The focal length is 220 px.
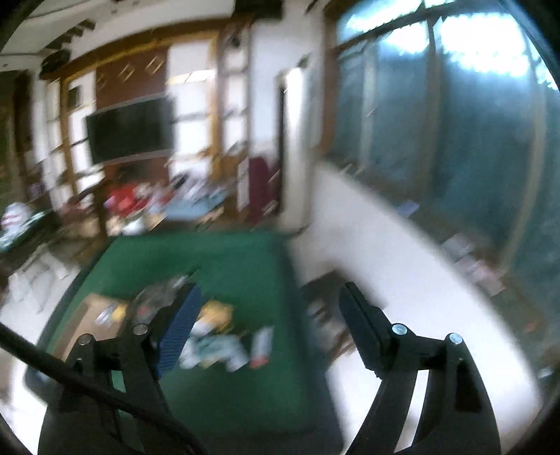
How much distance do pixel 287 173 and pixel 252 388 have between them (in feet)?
6.12

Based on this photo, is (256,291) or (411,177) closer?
(256,291)

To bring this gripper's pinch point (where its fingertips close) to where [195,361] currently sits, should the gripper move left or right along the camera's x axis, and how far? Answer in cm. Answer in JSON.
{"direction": "left", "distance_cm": 17.2}

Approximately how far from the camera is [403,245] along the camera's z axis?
99.3cm

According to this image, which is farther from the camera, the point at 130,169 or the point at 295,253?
the point at 130,169

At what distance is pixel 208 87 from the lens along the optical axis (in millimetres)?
1795

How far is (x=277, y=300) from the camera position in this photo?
2.038 feet

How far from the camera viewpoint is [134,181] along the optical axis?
2.14 m

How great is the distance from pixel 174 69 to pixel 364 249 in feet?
8.08

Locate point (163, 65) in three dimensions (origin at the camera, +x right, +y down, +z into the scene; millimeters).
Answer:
(-1118, -1734, 1557)

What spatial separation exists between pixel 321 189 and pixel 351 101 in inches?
34.79

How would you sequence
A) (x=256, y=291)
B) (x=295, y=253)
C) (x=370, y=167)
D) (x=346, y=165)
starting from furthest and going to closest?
(x=346, y=165), (x=370, y=167), (x=295, y=253), (x=256, y=291)

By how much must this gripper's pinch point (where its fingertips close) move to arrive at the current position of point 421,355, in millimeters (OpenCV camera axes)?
(55, 9, -74)

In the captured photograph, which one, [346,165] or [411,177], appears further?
[346,165]

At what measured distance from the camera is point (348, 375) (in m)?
0.93

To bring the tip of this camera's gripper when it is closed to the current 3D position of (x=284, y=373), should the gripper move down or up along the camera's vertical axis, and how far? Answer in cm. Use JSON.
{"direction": "down", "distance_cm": 28.7}

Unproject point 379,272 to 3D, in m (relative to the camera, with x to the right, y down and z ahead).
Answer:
(0.680, 0.257, 1.211)

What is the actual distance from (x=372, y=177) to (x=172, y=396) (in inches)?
62.95

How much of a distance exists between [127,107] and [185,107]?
0.67m

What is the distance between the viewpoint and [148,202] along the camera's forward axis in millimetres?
2098

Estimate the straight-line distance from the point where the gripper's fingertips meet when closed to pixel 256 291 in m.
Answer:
0.54

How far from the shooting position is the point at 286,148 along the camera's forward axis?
6.179ft

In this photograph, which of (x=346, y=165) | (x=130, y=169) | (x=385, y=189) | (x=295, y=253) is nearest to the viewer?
(x=295, y=253)

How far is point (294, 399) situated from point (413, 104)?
1477mm

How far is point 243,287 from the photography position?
661 millimetres

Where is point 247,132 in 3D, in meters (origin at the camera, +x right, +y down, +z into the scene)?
(-0.233, -1.039, 2.113)

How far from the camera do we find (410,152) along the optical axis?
102.9 centimetres
